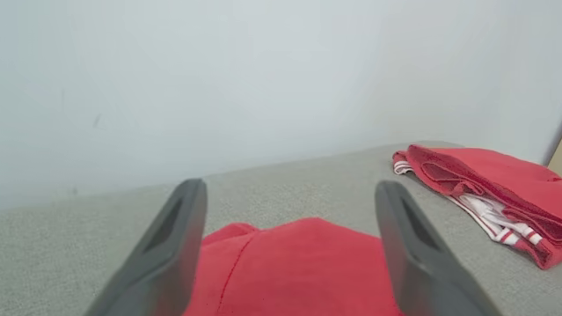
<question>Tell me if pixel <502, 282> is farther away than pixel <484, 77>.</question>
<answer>no</answer>
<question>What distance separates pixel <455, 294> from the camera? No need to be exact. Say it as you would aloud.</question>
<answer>seventy-four millimetres</answer>
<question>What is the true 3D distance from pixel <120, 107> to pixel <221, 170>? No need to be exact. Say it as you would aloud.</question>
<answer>one hundred eighty millimetres</answer>
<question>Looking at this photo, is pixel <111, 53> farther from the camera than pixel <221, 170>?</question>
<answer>no</answer>
